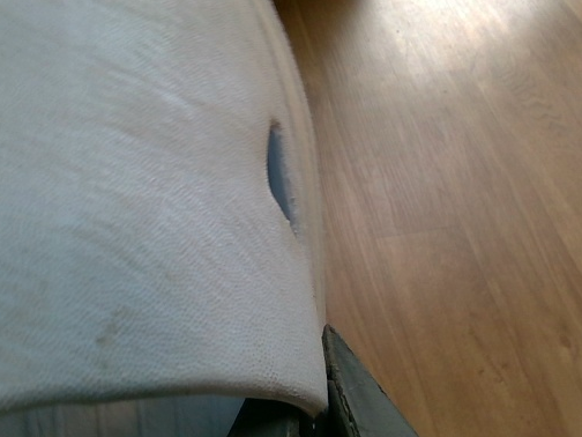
Question: How far from the camera would you say the point at [412, 66] is?
Answer: 731 millimetres

Question: Please tell me the depth of the point at [39, 6] as seen from the camera.
Answer: 69 millimetres

Question: How far away does the point at [232, 164] sit from the point where this was shot?
Answer: 72 millimetres

Question: Which would the camera see as farther away: the point at [435, 194] or the point at [465, 334]?
Answer: the point at [435, 194]

Question: What's the length of the vector from the point at [465, 334] to the point at [412, 66]?
Answer: 426 millimetres

Question: What's the camera's distance to the point at [230, 20]?
Answer: 85 millimetres

Question: How far from the camera would you say the point at [382, 401] is?
Answer: 73 millimetres

